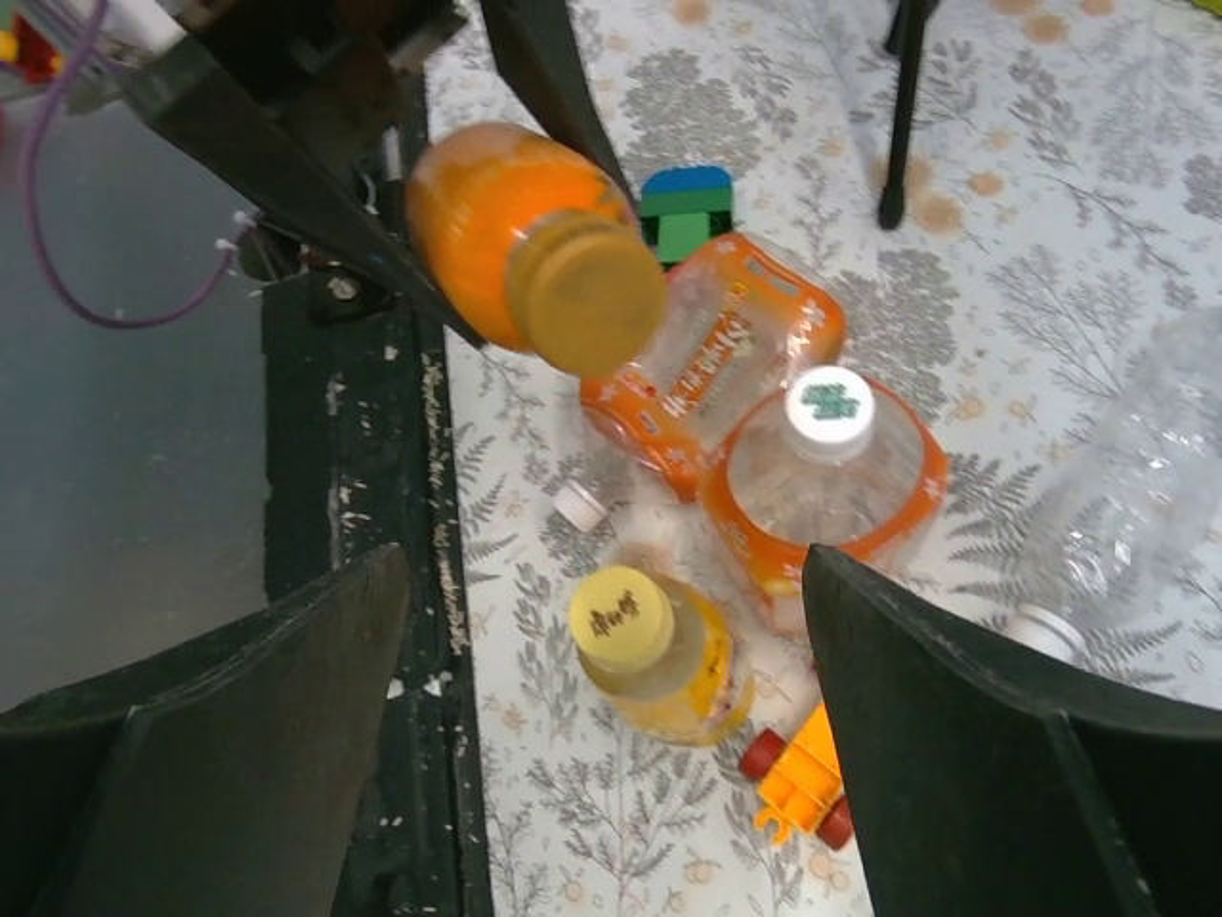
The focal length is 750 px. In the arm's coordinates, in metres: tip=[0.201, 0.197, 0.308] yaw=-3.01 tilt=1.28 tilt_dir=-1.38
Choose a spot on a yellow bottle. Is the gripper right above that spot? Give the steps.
Yellow bottle: at (659, 650)
Spot straight below the gripper: (659, 635)
Error right in the image ≈ -0.001 m
Error up in the image ≈ -0.004 m
Image right, in the arm's axes = (cos(yaw), sin(yaw)) = (cos(-3.01), sin(-3.01)) = (-0.991, -0.131)
Image up, in the arm's axes = (-sin(yaw), cos(yaw)) = (0.131, -0.991)
Move = error right * image right + error up * image up = -0.001 * (-0.991, -0.131) + (-0.004) * (0.131, -0.991) = (0.000, 0.004) m
New position = tip + move = (0.201, 0.197) + (0.000, 0.004) = (0.201, 0.201) m
Length of the move = sqrt(0.000^2 + 0.004^2) = 0.004 m
Lined up (within 0.02 m)? 0.004 < 0.02, so yes
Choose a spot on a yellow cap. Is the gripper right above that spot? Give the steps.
Yellow cap: at (621, 616)
Spot straight below the gripper: (659, 635)
Error right in the image ≈ -0.010 m
Error up in the image ≈ 0.005 m
Image right, in the arm's axes = (cos(yaw), sin(yaw)) = (cos(-3.01), sin(-3.01)) = (-0.991, -0.131)
Image up, in the arm's axes = (-sin(yaw), cos(yaw)) = (0.131, -0.991)
Move = error right * image right + error up * image up = -0.010 * (-0.991, -0.131) + 0.005 * (0.131, -0.991) = (0.011, -0.004) m
New position = tip + move = (0.201, 0.197) + (0.011, -0.004) = (0.212, 0.193) m
Length of the move = sqrt(0.011^2 + (-0.004)^2) = 0.012 m
Lined up (within 0.02 m)? 0.012 < 0.02, so yes
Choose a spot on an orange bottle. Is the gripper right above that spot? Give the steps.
Orange bottle: at (527, 237)
Spot straight below the gripper: (659, 635)
Error right in the image ≈ -0.024 m
Error up in the image ≈ 0.094 m
Image right, in the arm's axes = (cos(yaw), sin(yaw)) = (cos(-3.01), sin(-3.01)) = (-0.991, -0.131)
Image up, in the arm's axes = (-sin(yaw), cos(yaw)) = (0.131, -0.991)
Move = error right * image right + error up * image up = -0.024 * (-0.991, -0.131) + 0.094 * (0.131, -0.991) = (0.036, -0.090) m
New position = tip + move = (0.201, 0.197) + (0.036, -0.090) = (0.237, 0.107) m
Length of the move = sqrt(0.036^2 + (-0.090)^2) = 0.097 m
Lined up (within 0.02 m)? 0.097 >= 0.02, so no
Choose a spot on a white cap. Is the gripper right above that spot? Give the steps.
White cap: at (829, 400)
Spot straight below the gripper: (659, 635)
Error right in the image ≈ 0.058 m
Error up in the image ≈ 0.078 m
Image right, in the arm's axes = (cos(yaw), sin(yaw)) = (cos(-3.01), sin(-3.01)) = (-0.991, -0.131)
Image up, in the arm's axes = (-sin(yaw), cos(yaw)) = (0.131, -0.991)
Move = error right * image right + error up * image up = 0.058 * (-0.991, -0.131) + 0.078 * (0.131, -0.991) = (-0.047, -0.085) m
New position = tip + move = (0.201, 0.197) + (-0.047, -0.085) = (0.154, 0.112) m
Length of the move = sqrt((-0.047)^2 + (-0.085)^2) = 0.097 m
Lined up (within 0.02 m)? 0.097 >= 0.02, so no
